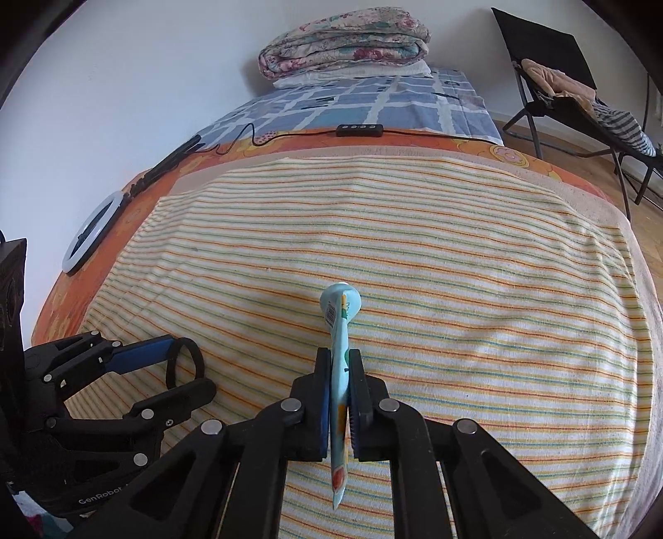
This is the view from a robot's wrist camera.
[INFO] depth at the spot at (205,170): 32.9 cm
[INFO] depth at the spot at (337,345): 10.6 cm
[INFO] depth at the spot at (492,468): 4.7 cm
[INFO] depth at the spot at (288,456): 6.4 cm
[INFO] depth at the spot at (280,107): 62.0 cm
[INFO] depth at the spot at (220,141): 54.0 cm
